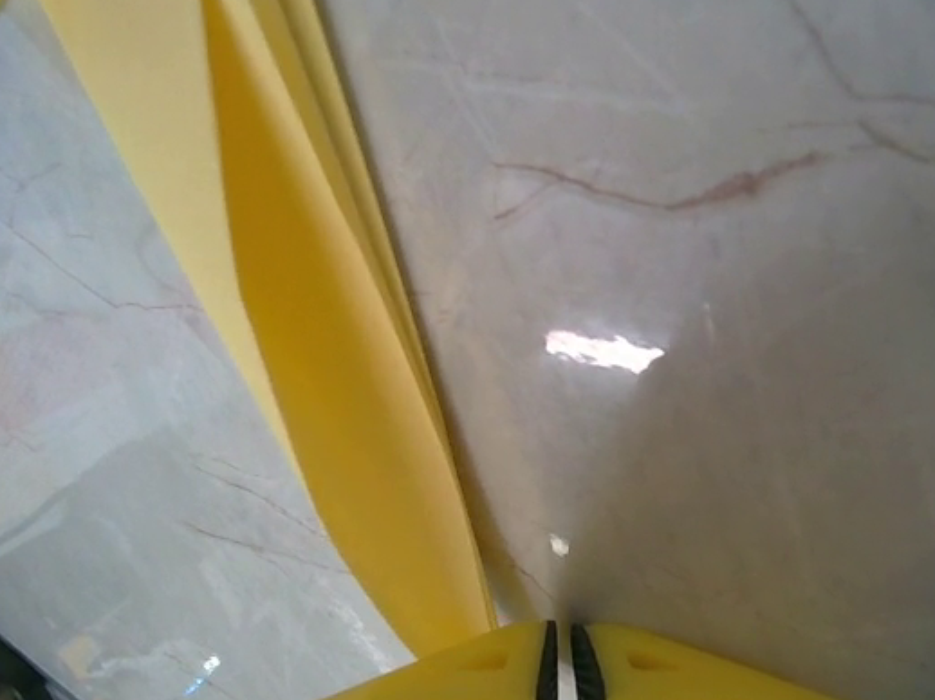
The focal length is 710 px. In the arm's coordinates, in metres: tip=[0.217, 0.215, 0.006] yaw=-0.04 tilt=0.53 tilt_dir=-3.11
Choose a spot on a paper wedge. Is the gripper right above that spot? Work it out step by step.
Paper wedge: pixel (298, 316)
Where the gripper would land: (571, 657)
Offset right in the picture ≈ -0.033 m
Offset up in the picture ≈ 0.044 m
Picture right, in the arm's axes = (cos(yaw), sin(yaw)) = (cos(-0.04), sin(-0.04)) = (0.999, -0.040)
Picture up, in the arm's axes = (-sin(yaw), cos(yaw)) = (0.040, 0.999)
Move = offset right · picture right + offset up · picture up = -0.033 · (0.999, -0.040) + 0.044 · (0.040, 0.999) = (-0.031, 0.045) m
Goal = tip + move = (0.217, 0.215) + (-0.031, 0.045) = (0.186, 0.260) m
Distance to move = √((-0.031)² + 0.045²) = 0.055 m
Lined up (within 0.02 m)? 0.055 ≥ 0.02, so no
